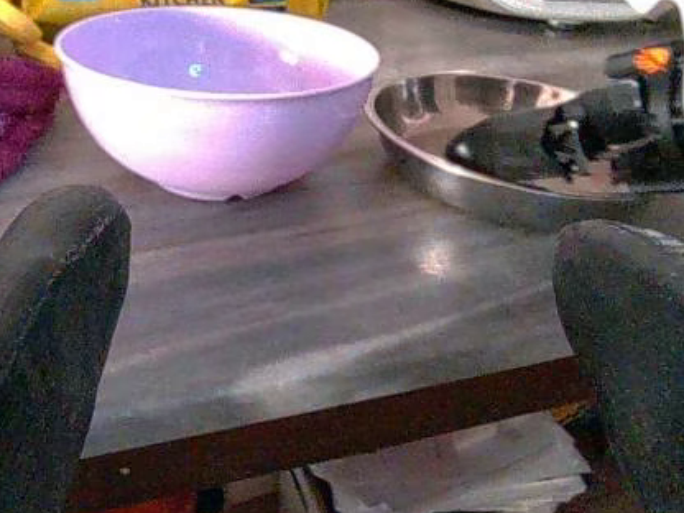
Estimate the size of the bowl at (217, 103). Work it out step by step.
Real span ≈ 12.0 cm
Endpoints: (73, 103), (362, 103)
Span in the image = 362 - 73 = 289 px
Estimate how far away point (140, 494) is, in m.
0.20
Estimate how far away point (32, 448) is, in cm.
6.8
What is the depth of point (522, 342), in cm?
23.5
